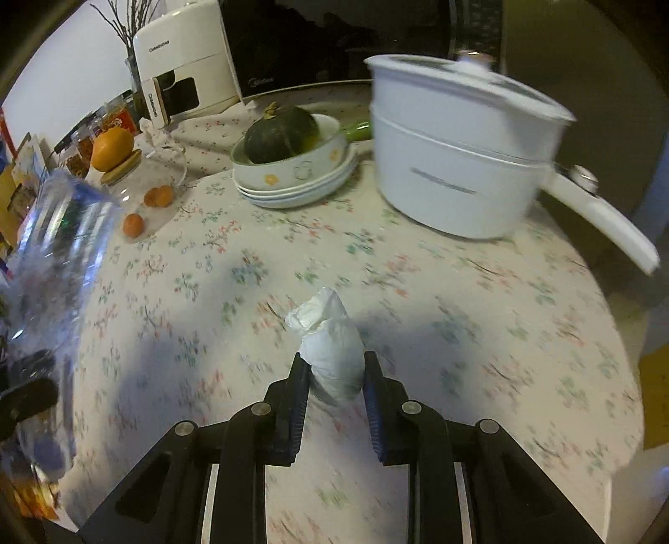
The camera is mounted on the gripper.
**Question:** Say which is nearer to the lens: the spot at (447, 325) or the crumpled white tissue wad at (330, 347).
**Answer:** crumpled white tissue wad at (330, 347)

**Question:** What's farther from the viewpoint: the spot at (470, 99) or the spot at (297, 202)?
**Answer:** spot at (297, 202)

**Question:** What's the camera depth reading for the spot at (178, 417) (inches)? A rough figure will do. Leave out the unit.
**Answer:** 7

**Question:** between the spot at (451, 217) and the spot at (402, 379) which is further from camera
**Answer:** spot at (451, 217)

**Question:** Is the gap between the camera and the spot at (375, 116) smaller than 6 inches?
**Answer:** nope

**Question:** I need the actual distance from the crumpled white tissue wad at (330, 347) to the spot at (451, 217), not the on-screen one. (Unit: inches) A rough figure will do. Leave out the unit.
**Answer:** 8

